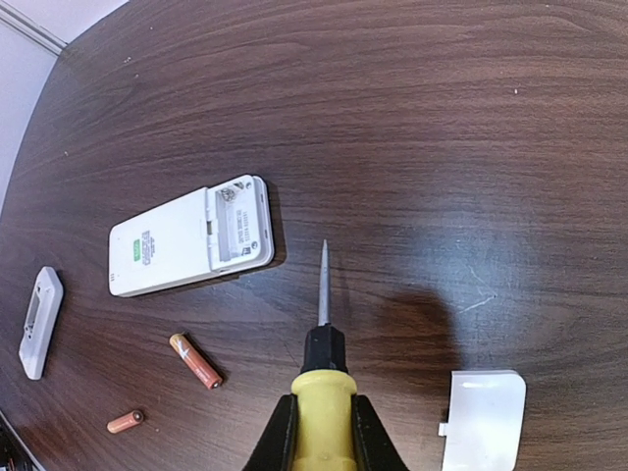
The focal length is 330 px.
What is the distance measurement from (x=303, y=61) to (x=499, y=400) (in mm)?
237

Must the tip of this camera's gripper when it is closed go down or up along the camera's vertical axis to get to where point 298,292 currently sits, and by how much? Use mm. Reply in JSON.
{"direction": "up", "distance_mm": 22}

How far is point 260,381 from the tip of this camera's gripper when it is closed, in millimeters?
94

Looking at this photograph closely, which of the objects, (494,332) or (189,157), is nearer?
(494,332)

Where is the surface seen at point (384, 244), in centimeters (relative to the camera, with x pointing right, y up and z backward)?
(3.3, -0.6, -16.8)

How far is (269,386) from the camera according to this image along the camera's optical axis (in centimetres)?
17.2

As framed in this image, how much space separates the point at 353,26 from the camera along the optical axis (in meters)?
0.208

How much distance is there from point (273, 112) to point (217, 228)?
0.087m

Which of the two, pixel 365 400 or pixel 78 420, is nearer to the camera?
pixel 365 400

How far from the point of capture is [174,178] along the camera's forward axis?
9.22 inches

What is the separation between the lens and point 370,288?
0.542ft

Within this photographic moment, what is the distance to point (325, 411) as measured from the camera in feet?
0.248

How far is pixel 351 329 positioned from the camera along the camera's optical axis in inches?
6.46

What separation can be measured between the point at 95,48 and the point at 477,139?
1.803 feet

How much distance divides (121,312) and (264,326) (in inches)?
5.30

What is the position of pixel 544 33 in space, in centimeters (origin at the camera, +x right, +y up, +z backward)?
(14.8, 13.1, -15.6)

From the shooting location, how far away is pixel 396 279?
162 mm

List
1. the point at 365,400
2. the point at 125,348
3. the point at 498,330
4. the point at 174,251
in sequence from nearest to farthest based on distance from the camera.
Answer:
1. the point at 365,400
2. the point at 498,330
3. the point at 174,251
4. the point at 125,348

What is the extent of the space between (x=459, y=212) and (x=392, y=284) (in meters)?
0.050

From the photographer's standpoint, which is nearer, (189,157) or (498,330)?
(498,330)

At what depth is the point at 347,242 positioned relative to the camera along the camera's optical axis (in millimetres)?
175

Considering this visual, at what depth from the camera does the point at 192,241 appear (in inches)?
7.53

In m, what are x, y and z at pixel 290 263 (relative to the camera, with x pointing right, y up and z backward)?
(-0.015, -0.016, -0.184)

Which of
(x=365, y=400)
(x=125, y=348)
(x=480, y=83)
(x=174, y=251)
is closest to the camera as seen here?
(x=365, y=400)

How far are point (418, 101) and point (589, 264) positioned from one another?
13.0 centimetres

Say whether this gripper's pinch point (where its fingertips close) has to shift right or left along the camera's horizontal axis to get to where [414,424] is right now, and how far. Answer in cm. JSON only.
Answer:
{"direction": "right", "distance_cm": 4.6}

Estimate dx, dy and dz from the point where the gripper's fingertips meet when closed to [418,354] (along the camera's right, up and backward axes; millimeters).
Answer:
(47, -4, -57)
